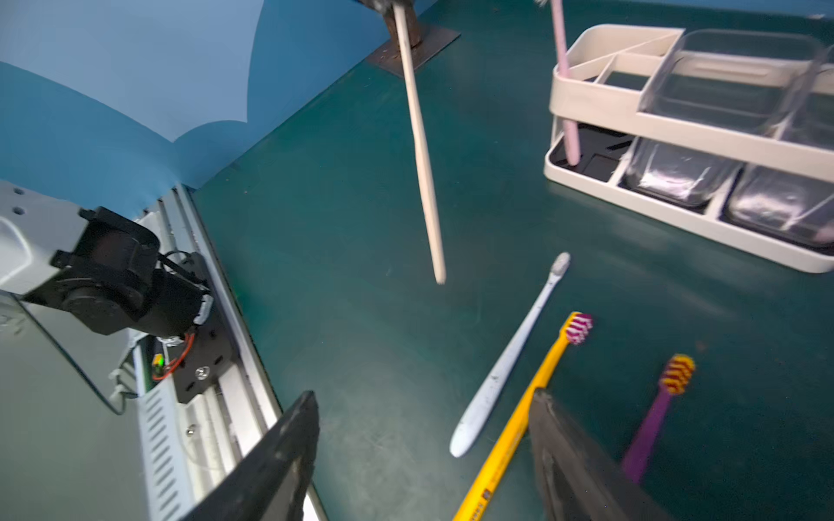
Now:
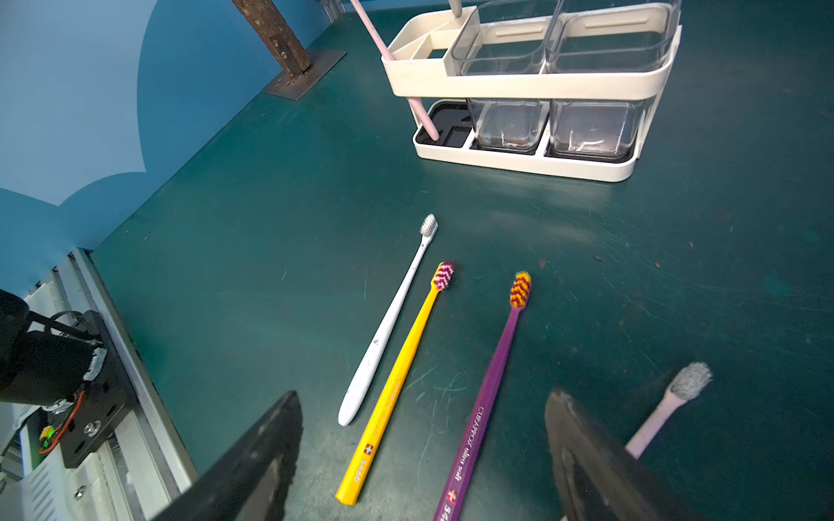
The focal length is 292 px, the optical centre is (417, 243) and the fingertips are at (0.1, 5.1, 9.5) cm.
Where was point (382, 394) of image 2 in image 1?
[501, 439]
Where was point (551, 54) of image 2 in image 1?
[795, 116]
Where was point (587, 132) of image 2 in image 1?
[781, 203]
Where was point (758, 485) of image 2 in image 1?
out of view
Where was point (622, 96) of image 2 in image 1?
out of view
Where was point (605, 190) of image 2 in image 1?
[792, 279]
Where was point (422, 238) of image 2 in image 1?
[550, 275]
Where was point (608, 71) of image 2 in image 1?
out of view
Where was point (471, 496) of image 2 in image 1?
out of view
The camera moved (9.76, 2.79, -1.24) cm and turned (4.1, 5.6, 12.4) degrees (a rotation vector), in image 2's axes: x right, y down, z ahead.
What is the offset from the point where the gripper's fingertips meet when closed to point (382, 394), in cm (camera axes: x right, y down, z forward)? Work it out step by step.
In image 1: (501, 439)
Lens distortion: small
With the camera's turn undone = (501, 439) rotated by (-4.1, -5.6, -12.4) degrees = (517, 444)
Parallax in x = 517 - 382 = 135 px
Pixels from centre = 517 - 417 = 100 px
Depth = (focal length * move right - pixels from centre * move ahead) / parallax = (292 * 9.76 - 100 * (-1.24)) / 135 = (2849.92 - (-124)) / 135 = 2973.92 / 135 = 22.0 cm
Right of the camera: about -2.6 cm
Down from the camera: about 10.6 cm
Offset = (right, down, depth) - fingertips = (-2.6, 10.6, 22.0) - (0.1, 5.1, 9.5) = (-2.7, 5.5, 12.5) cm
Between the fingers? no
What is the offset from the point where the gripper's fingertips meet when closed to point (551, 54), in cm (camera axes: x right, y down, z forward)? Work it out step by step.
In image 1: (795, 116)
Lens distortion: small
With the camera's turn undone = (795, 116) rotated by (-4.1, -5.6, -12.4) degrees = (689, 87)
Parallax in x = 689 - 551 = 138 px
Pixels from centre = 689 - 417 = 272 px
Depth = (focal length * move right - pixels from centre * move ahead) / parallax = (292 * 9.76 - 272 * (-1.24)) / 138 = (2849.92 - (-337.28)) / 138 = 3187.2 / 138 = 23.1 cm
Right of the camera: about 10.6 cm
Down from the camera: about -14.0 cm
Offset = (right, down, depth) - fingertips = (10.6, -14.0, 23.1) - (0.1, 5.1, 9.5) = (10.5, -19.1, 13.6) cm
Between the fingers? no
